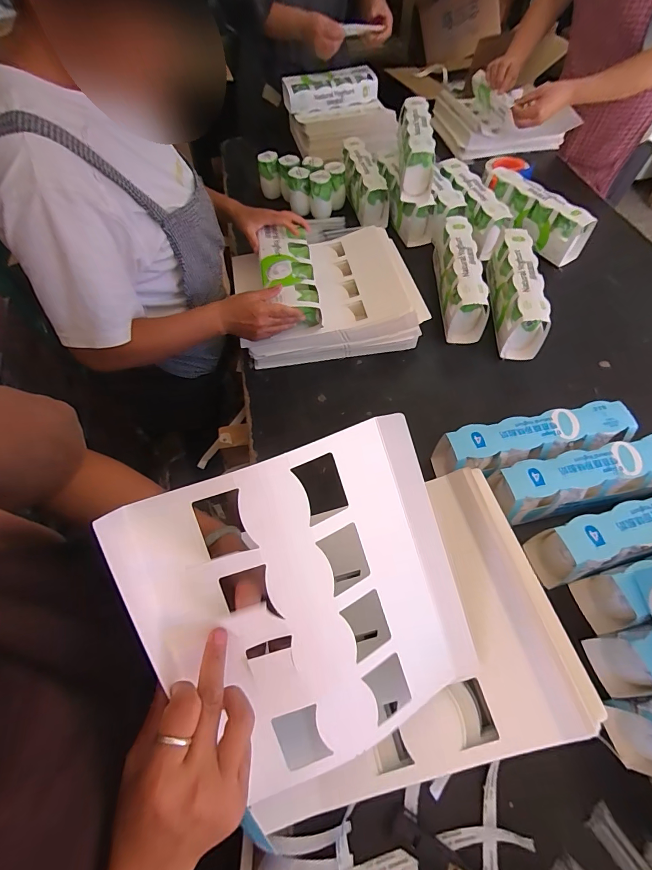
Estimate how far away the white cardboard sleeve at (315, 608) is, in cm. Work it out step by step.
Opposite edges: (152, 669), (448, 562)
Physical span ~ 26.7 cm
Span in the image = sqrt((448 - 152)**2 + (669 - 562)**2) = 315 px
Focal length ~ 380 px
Depth = focal length * physical span / span in the image = 380 * 26.7 / 315 = 32.2 cm
